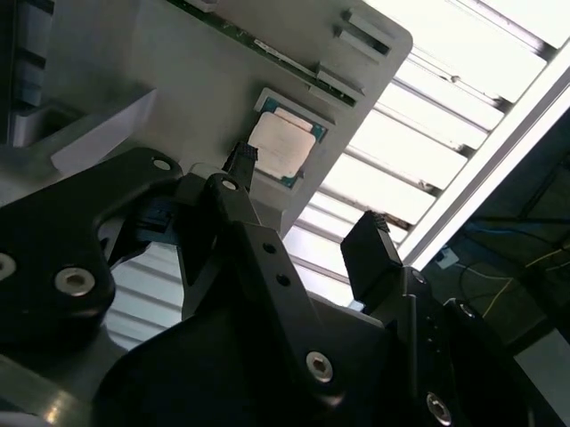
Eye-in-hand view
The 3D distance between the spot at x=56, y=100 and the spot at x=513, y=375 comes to thirty-one centimetres.
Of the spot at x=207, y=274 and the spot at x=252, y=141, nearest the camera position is the spot at x=207, y=274.
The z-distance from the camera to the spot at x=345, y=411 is six centimetres.
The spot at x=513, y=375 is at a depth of nine centimetres.
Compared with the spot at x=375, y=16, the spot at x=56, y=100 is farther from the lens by four centimetres.
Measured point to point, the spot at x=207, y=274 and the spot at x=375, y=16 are twenty centimetres apart.
